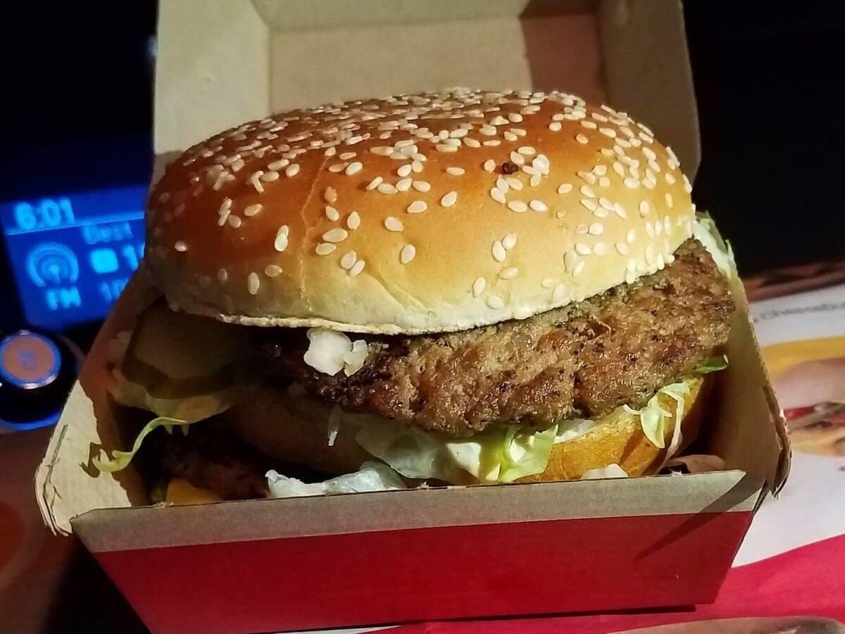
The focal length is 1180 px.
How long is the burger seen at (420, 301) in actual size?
About 11 cm.
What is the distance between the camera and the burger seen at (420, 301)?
About 19 cm.
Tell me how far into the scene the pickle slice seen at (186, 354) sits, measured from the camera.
About 23 cm.
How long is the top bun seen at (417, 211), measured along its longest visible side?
About 9 cm.
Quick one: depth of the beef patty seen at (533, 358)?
About 20 cm.
